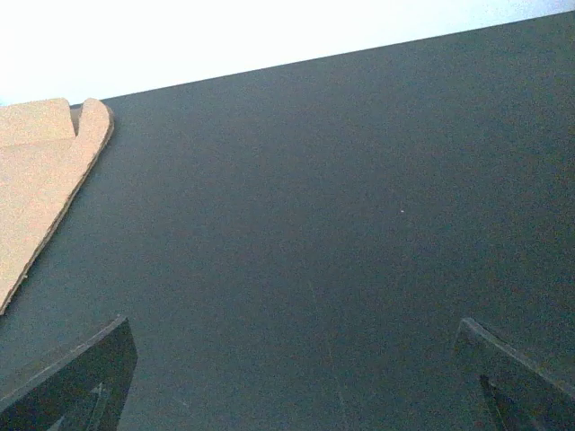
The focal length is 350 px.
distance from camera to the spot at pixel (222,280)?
Estimated at 27.9 centimetres.
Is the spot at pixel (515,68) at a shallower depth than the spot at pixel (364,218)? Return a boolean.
False
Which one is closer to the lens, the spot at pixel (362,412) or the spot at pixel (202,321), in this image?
The spot at pixel (362,412) is nearer.
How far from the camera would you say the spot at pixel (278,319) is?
I'd say 24.7 centimetres.
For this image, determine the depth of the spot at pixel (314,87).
Estimated at 41.8 centimetres.
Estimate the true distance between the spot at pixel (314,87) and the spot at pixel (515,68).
About 20.8 centimetres apart.
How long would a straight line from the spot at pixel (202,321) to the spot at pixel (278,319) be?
Around 5.8 centimetres.
